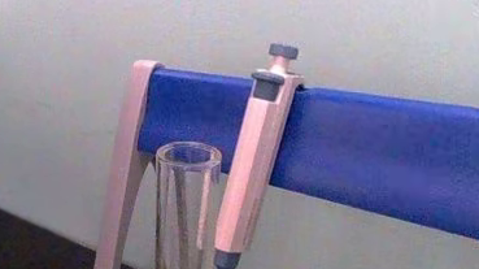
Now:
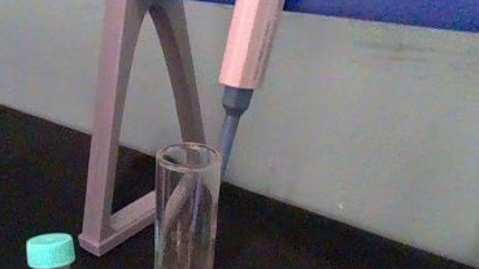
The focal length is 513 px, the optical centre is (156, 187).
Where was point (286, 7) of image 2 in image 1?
[271, 182]
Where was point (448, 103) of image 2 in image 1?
[415, 254]
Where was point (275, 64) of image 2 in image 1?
[262, 204]
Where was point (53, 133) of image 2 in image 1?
[53, 244]
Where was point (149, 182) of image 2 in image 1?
out of view
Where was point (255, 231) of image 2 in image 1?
out of view
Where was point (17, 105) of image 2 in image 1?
[19, 213]
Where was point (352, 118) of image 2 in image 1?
[331, 259]
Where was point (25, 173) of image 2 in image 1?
out of view
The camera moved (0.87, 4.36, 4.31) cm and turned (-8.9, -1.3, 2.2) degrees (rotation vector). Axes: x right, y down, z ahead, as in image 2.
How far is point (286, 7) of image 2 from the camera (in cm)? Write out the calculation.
Match in image 1: (271, 182)
Lens distortion: small
Without the rotation = (271, 182) rotated by (8.9, 1.3, -2.2) degrees = (283, 97)
Shift in y = 97 - 7 = 90 px
Pixels from centre = 97 - 187 = -90 px
Depth = (focal length * move down - pixels from centre * move ahead) / shift = (513 * 4.36 - (-90) * 4.31) / 90 = (2236.68 - (-387.9)) / 90 = 2624.58 / 90 = 29.2 cm
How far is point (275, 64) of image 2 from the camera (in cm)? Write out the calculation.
Match in image 1: (262, 204)
Lens distortion: small
Without the rotation = (262, 204) rotated by (8.9, 1.3, -2.2) degrees = (274, 120)
Shift in y = 120 - 64 = 56 px
Pixels from centre = 120 - 187 = -67 px
Depth = (focal length * move down - pixels from centre * move ahead) / shift = (513 * 4.36 - (-67) * 4.31) / 56 = (2236.68 - (-288.77)) / 56 = 2525.45 / 56 = 45.1 cm
